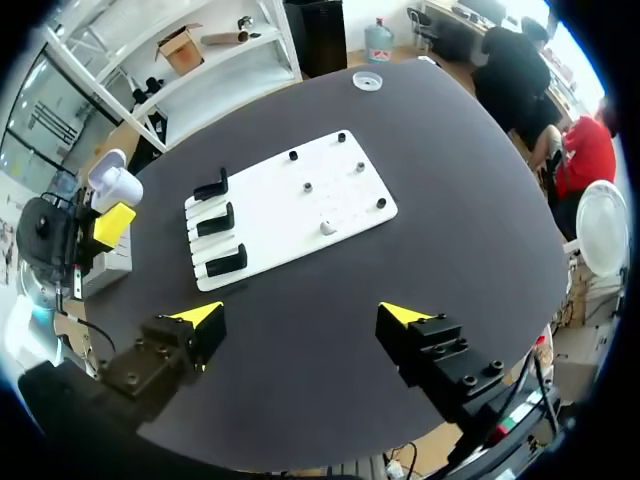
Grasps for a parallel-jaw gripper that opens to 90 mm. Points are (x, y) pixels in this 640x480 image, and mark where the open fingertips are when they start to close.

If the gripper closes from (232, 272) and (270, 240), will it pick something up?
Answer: No

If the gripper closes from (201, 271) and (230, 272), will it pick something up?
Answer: No

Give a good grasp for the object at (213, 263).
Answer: [[229, 250], [237, 280]]

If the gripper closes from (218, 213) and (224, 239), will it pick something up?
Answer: Yes

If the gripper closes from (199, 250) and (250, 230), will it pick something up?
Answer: No

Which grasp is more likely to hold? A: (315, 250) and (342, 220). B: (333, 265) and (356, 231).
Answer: A

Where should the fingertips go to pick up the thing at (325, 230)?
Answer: [[318, 244], [337, 224]]

